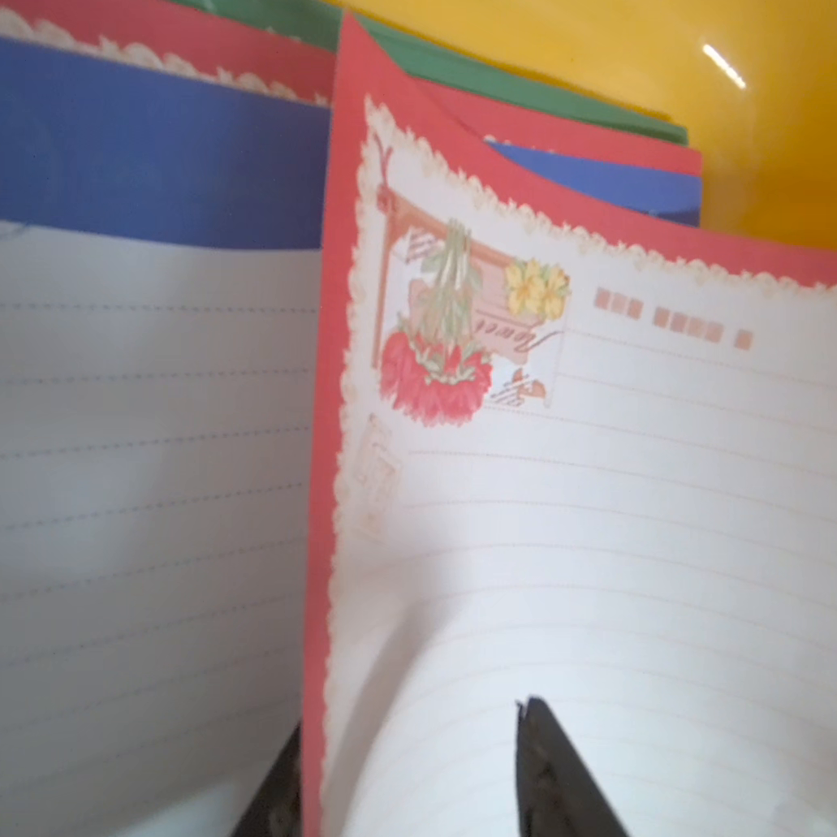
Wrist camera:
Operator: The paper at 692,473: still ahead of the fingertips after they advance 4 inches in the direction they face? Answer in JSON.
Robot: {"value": false}
